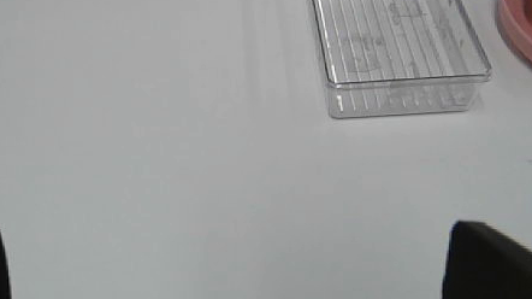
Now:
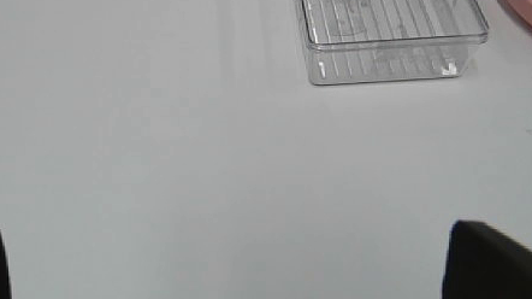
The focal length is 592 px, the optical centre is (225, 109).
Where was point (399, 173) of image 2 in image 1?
[410, 199]
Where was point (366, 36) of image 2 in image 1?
[381, 73]
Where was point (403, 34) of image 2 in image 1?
[415, 71]
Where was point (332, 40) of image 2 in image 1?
[350, 77]
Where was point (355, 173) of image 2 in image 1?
[371, 199]
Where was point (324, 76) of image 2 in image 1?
[342, 110]
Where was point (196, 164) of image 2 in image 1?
[227, 190]
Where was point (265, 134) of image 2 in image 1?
[289, 163]
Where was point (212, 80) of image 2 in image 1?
[240, 113]
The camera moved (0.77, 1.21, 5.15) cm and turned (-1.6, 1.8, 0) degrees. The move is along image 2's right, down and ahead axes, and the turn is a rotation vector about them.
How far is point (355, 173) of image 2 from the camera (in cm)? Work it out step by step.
Match in image 1: (371, 199)
Lens distortion: small
With the camera's turn undone = (371, 199) rotated by (1.6, -1.8, 0) degrees = (351, 182)
Disparity in y = 182 - 173 = 9 px, too small to triangulate
Depth by eye ≈ 41.6 cm
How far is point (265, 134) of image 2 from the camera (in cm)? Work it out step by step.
Match in image 1: (289, 163)
Lens distortion: small
With the camera's turn undone = (289, 163) rotated by (1.6, -1.8, 0) degrees = (270, 146)
Disparity in y = 146 - 134 = 12 px
Pixels from centre = 146 - 109 = 37 px
Depth = (focal length * move down - pixels from centre * move ahead) / disparity = (592 * 1.21 - 37 * 5.15) / 12 = (716.32 - 190.55) / 12 = 525.77 / 12 = 43.8 cm
